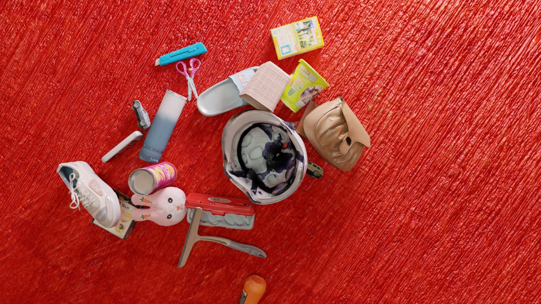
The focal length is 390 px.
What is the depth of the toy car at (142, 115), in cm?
114.0
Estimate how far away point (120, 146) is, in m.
1.128
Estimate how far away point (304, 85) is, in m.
1.041
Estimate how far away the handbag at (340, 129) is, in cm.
107.2
